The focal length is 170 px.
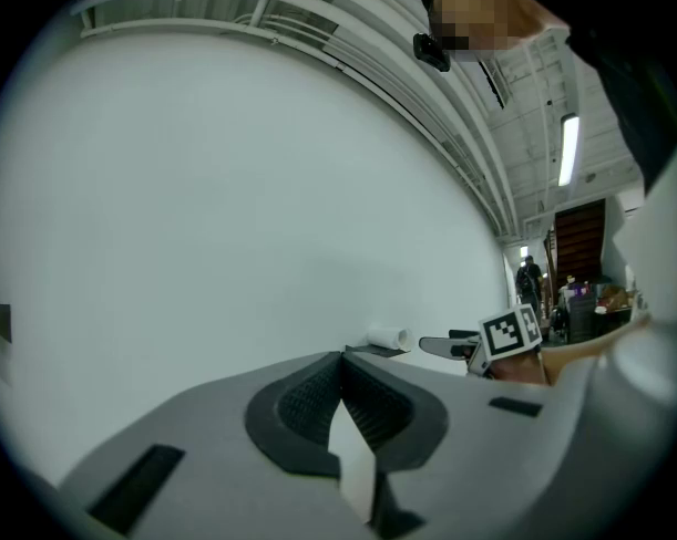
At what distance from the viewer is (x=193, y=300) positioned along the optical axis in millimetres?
260

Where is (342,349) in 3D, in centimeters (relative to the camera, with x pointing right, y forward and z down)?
(1.2, 41.4, 20.7)

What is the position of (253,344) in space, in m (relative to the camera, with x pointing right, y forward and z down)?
(-0.175, 0.307, 0.155)

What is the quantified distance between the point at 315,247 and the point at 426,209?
0.746 metres

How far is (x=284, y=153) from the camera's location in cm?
42.3

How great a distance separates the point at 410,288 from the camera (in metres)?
0.619

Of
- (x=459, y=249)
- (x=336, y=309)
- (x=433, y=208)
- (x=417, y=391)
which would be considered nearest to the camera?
(x=417, y=391)

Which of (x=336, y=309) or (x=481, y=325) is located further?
(x=336, y=309)

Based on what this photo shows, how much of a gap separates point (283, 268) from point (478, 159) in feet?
6.838

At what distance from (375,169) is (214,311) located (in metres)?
0.750

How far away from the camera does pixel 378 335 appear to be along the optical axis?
0.443 metres

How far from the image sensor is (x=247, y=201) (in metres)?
0.348

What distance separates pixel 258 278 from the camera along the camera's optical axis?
0.338 m

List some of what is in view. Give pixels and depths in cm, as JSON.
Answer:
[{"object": "roll", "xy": [388, 338], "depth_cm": 41.3}]

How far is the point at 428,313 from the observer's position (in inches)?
26.19

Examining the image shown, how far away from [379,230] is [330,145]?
370 millimetres

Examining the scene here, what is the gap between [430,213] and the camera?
86.8 cm

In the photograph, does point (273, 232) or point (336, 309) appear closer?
point (273, 232)
